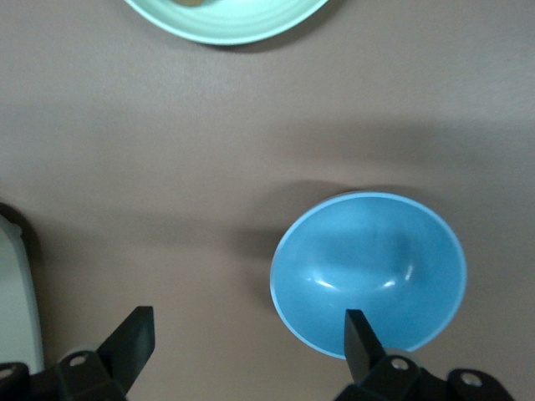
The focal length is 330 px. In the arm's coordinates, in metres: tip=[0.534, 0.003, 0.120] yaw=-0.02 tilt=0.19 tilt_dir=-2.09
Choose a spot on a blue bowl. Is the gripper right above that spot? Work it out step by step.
Blue bowl: pixel (374, 252)
Going straight down, the gripper lands at: (271, 238)
Error right in the picture: about 0.088 m
Error up in the picture: about -0.009 m
Picture right, in the arm's axes = (cos(yaw), sin(yaw)) = (cos(-0.02), sin(-0.02)) = (1.000, -0.020)
Picture up, in the arm's axes = (-sin(yaw), cos(yaw)) = (0.020, 1.000)
Move = error right * picture right + error up * picture up = 0.088 * (1.000, -0.020) + (-0.009) * (0.020, 1.000) = (0.088, -0.011) m
Goal = tip + move = (0.534, 0.003) + (0.088, -0.011) = (0.622, -0.008) m
Distance to move = sqrt(0.088^2 + (-0.011)^2) = 0.089 m
Lined up (within 0.02 m)? 0.089 >= 0.02, so no
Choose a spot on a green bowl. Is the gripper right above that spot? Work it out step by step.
Green bowl: pixel (226, 22)
Going straight down, the gripper lands at: (271, 238)
Error right in the picture: about -0.029 m
Error up in the picture: about 0.170 m
Picture right, in the arm's axes = (cos(yaw), sin(yaw)) = (cos(-0.02), sin(-0.02)) = (1.000, -0.020)
Picture up, in the arm's axes = (-sin(yaw), cos(yaw)) = (0.020, 1.000)
Move = error right * picture right + error up * picture up = -0.029 * (1.000, -0.020) + 0.170 * (0.020, 1.000) = (-0.026, 0.171) m
Goal = tip + move = (0.534, 0.003) + (-0.026, 0.171) = (0.508, 0.174) m
Distance to move = sqrt((-0.026)^2 + 0.171^2) = 0.173 m
Lined up (within 0.02 m)? 0.173 >= 0.02, so no
